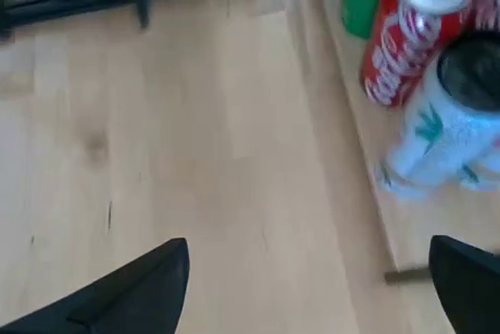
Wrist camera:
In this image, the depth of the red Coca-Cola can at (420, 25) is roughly 23 cm.
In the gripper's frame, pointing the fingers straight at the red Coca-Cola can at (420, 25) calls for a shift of 9 cm to the right and 8 cm up.
